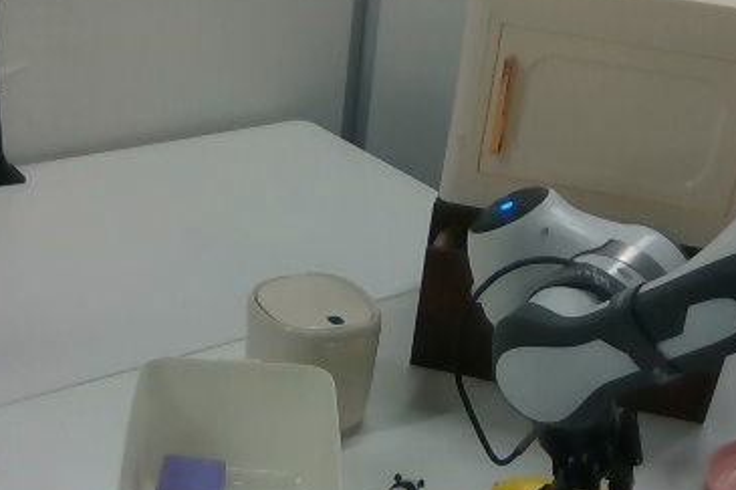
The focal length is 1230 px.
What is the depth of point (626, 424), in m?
1.131
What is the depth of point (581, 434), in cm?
104.9
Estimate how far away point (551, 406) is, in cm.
88.0
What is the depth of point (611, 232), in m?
0.929
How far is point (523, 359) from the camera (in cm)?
87.4
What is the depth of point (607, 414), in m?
1.052
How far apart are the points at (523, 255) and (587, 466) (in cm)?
23.1
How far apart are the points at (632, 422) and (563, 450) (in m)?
0.103
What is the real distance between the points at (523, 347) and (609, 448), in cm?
26.0
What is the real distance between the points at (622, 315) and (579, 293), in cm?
8.1
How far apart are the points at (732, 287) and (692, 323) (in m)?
0.039
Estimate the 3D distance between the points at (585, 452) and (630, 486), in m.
0.110
